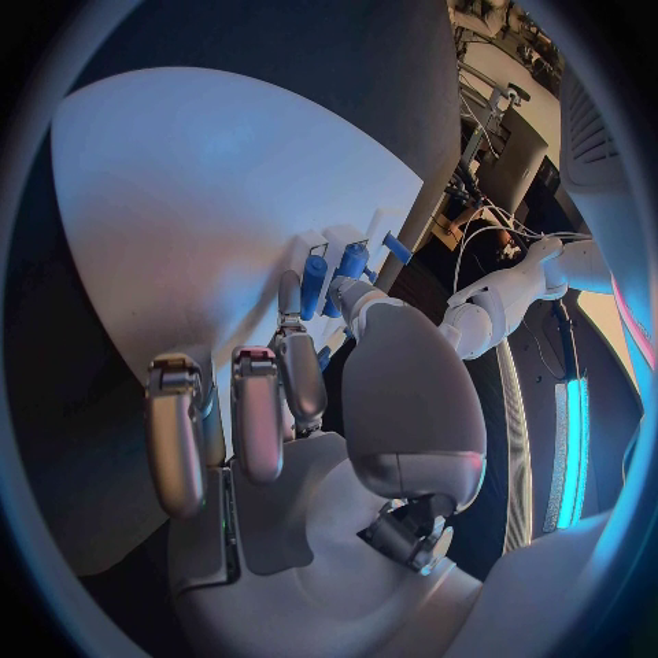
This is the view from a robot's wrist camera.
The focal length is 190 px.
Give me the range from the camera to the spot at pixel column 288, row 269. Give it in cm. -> Roughly 12.9 centimeters from the viewpoint.
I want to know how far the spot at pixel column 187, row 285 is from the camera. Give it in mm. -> About 72 millimeters from the camera.
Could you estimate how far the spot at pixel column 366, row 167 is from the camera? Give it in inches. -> Approximately 4.9 inches.
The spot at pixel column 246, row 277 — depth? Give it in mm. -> It's roughly 101 millimeters from the lens.
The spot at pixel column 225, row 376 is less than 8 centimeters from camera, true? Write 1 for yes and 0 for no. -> 0
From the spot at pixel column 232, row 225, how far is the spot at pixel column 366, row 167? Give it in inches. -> Around 4.4 inches.
